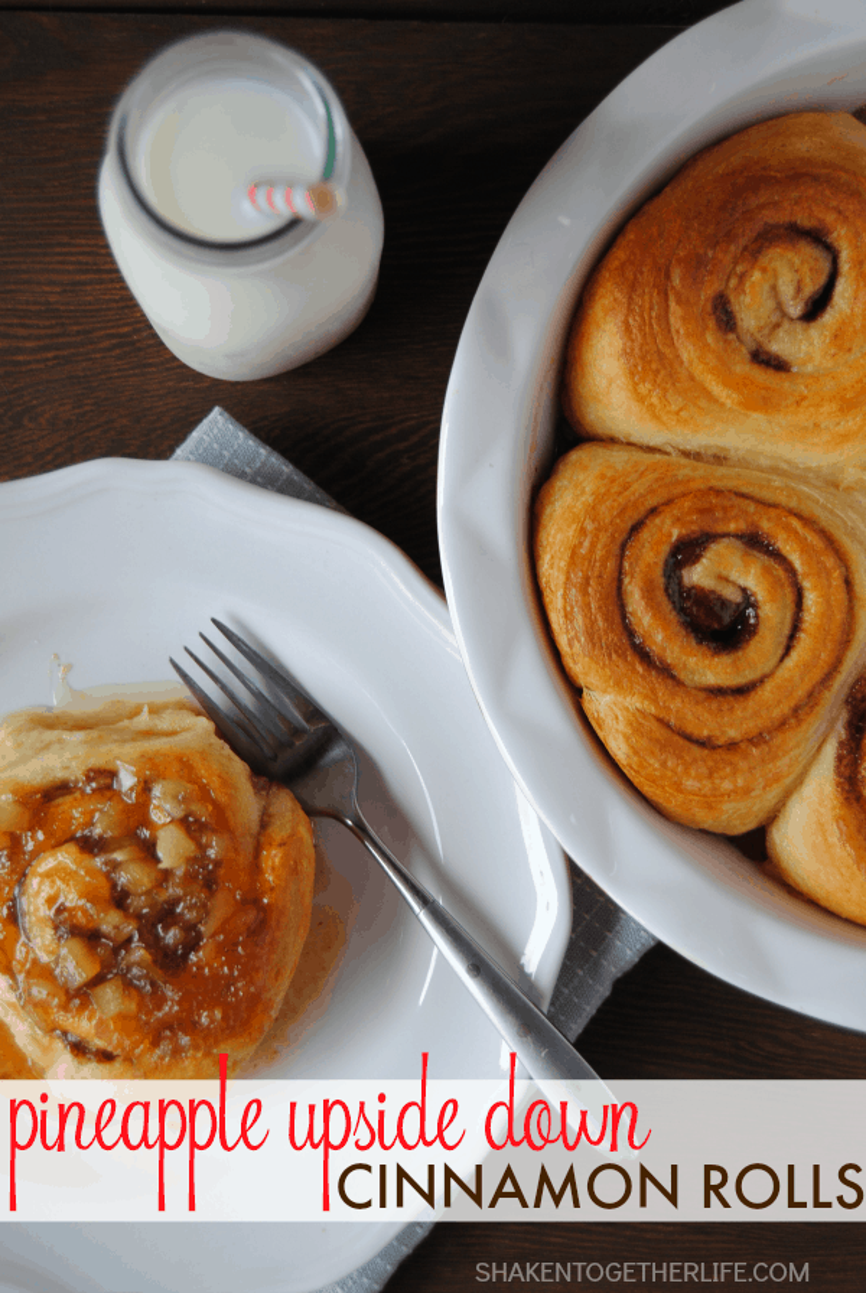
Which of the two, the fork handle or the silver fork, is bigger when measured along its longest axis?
silver fork

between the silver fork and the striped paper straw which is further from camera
silver fork

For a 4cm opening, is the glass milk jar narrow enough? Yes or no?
No.

